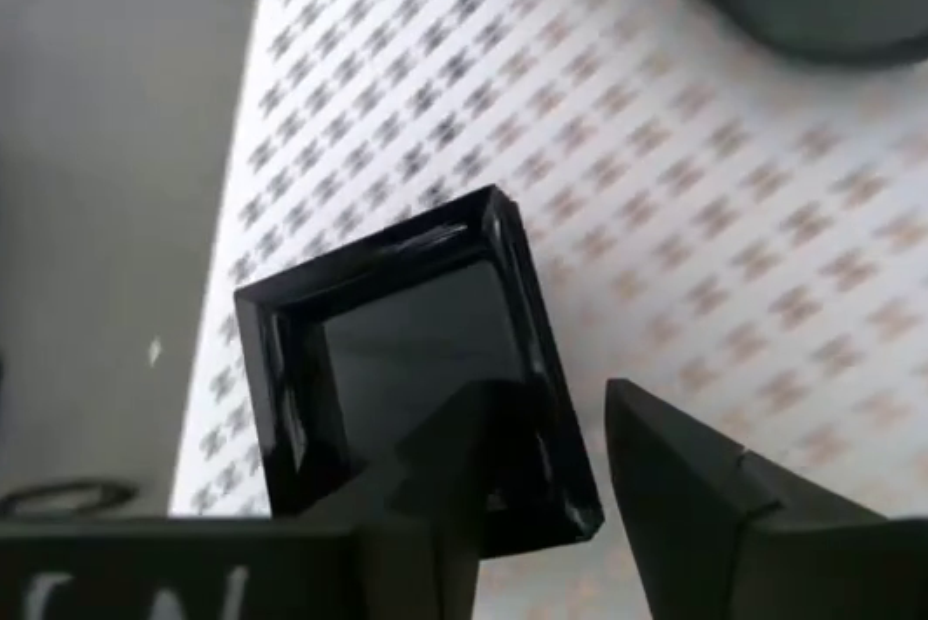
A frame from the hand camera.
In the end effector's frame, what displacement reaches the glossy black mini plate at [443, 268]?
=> 2.2 cm to the left, 2.4 cm up and 1.5 cm forward.
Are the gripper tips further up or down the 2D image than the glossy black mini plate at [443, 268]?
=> Down.
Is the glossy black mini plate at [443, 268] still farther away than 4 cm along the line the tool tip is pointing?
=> No.
